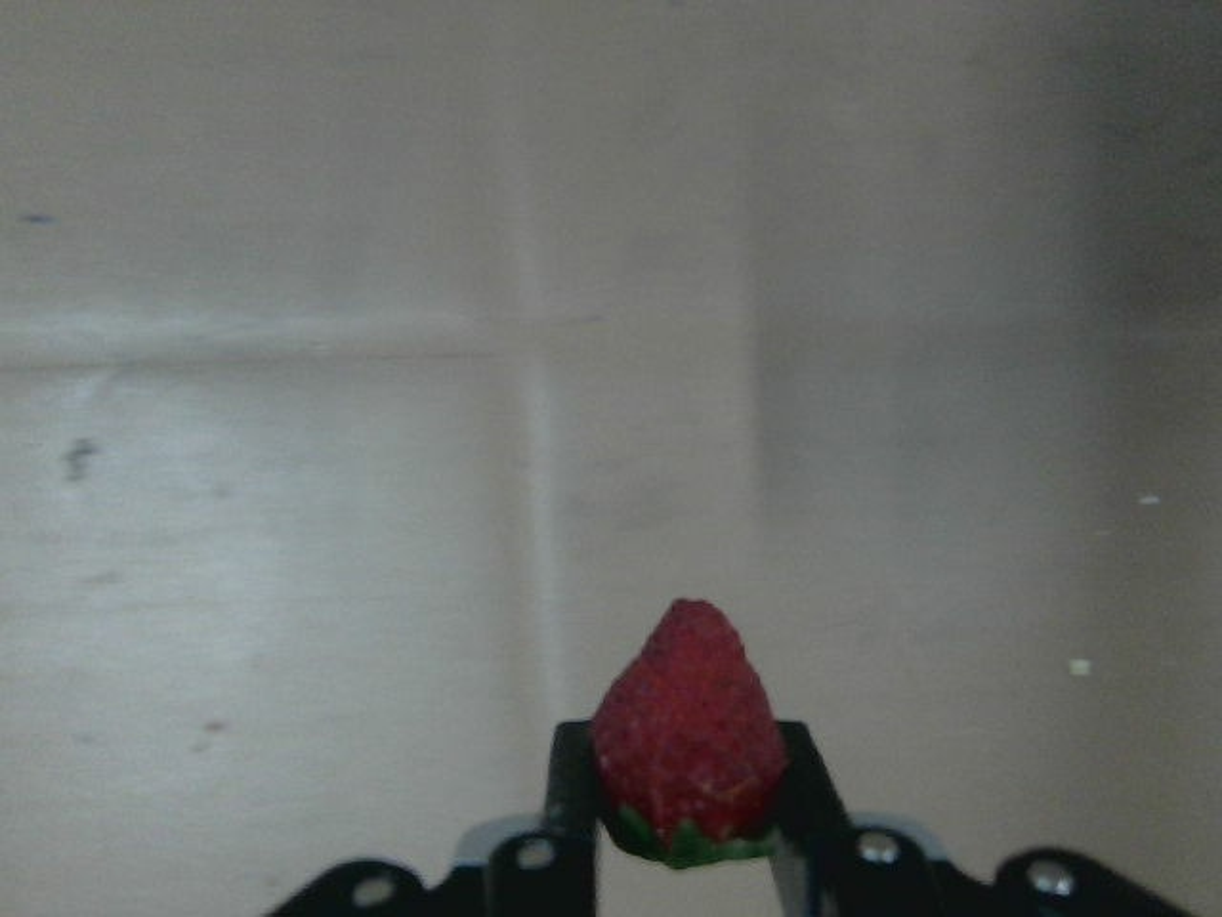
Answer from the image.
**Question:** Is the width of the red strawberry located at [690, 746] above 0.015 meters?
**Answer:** Yes

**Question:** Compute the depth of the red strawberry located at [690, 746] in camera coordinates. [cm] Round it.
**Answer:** 13

